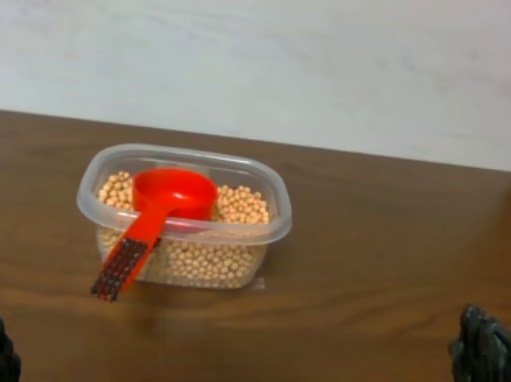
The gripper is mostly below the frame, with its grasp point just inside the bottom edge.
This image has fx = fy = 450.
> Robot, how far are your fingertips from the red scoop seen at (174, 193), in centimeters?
The fingertips are 25.9 centimeters from the red scoop seen at (174, 193).
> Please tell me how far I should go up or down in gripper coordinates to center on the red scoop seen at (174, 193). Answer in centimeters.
The up/down offset of the red scoop seen at (174, 193) from the tool axis, in the gripper's own frame, is 6.4 centimeters down.
